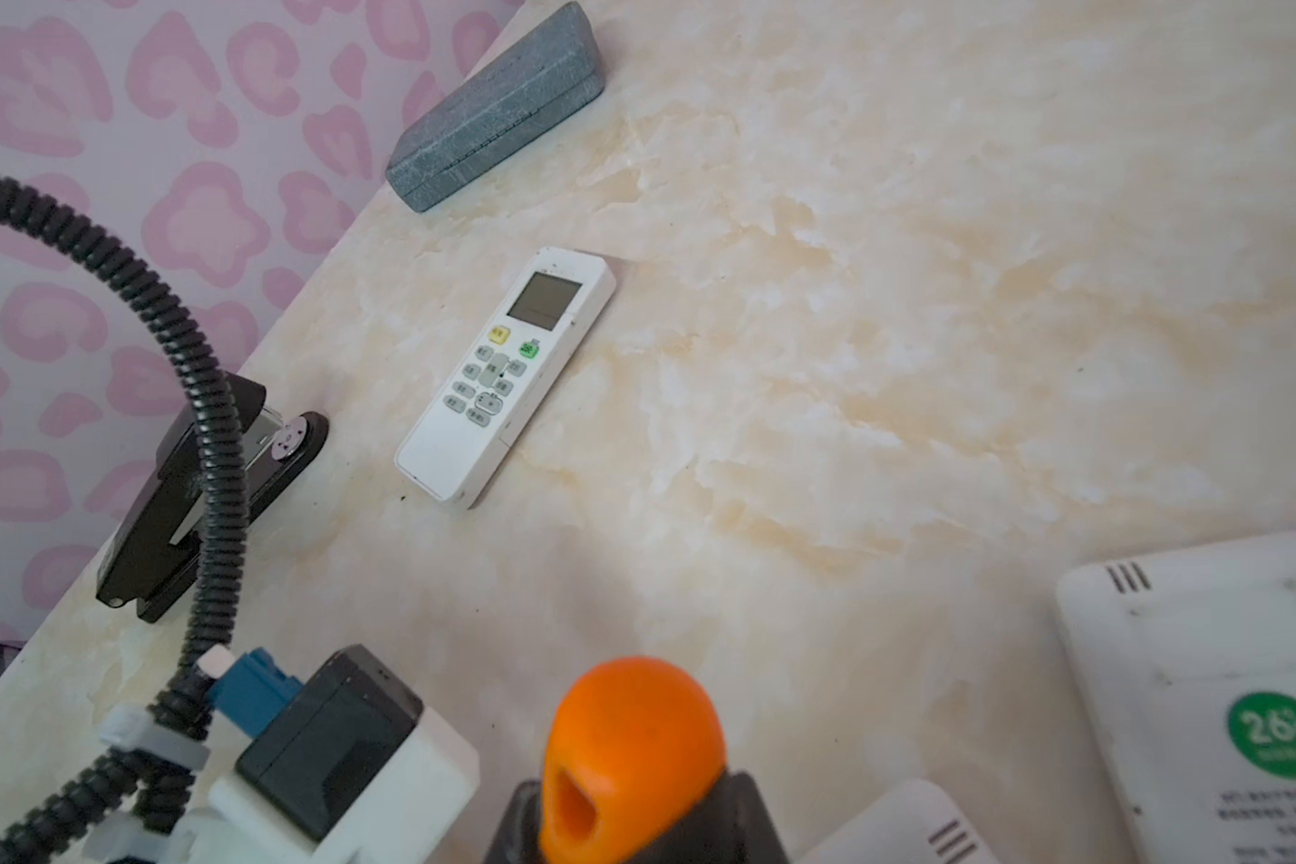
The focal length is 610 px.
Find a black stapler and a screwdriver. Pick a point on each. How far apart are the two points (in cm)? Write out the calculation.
Black stapler: pixel (150, 558), depth ≈ 34.9 cm
Screwdriver: pixel (633, 773), depth ≈ 7.0 cm
Offset in the image plane ≈ 27.3 cm
Depth offset = 34.9 - 7.0 = 27.9 cm
Total distance = √(offset in the image plane² + depth offset²) = √(27.3² + 27.9²) = 39.0 cm
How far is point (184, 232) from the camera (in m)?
0.486
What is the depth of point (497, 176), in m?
0.413
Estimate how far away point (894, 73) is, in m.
0.275
